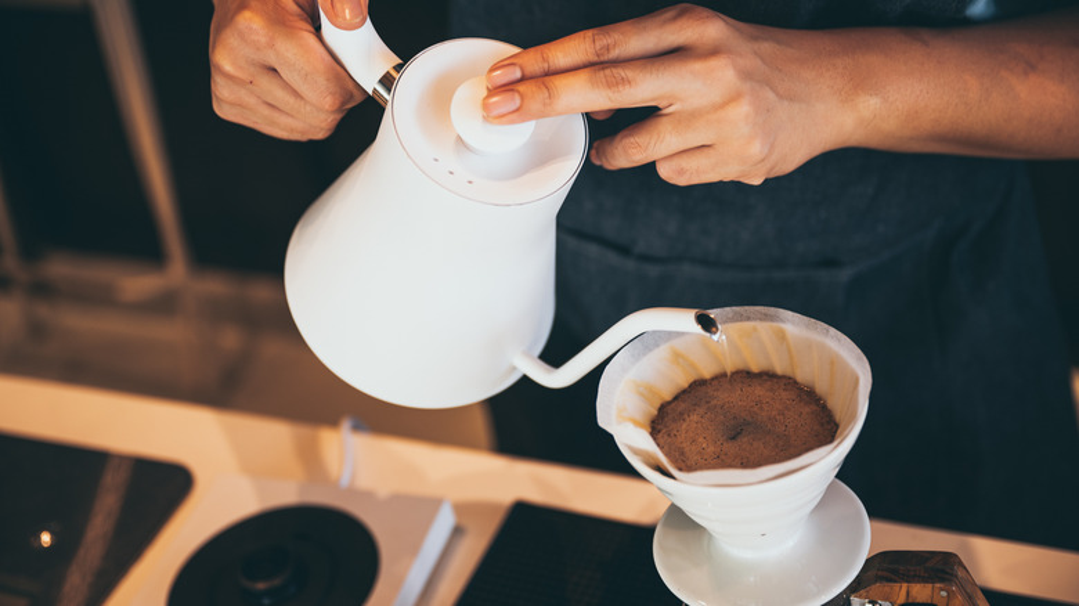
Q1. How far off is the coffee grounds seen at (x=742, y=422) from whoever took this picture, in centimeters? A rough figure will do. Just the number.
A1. 59

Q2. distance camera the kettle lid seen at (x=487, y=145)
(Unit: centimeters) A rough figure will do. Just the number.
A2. 59

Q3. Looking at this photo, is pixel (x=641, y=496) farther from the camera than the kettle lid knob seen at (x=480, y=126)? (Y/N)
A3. Y.

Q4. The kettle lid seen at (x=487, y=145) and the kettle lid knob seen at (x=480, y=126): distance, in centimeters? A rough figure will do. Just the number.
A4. 1

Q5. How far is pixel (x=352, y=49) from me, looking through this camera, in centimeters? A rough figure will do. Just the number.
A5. 62

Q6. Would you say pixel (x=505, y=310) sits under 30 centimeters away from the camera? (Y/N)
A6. N.

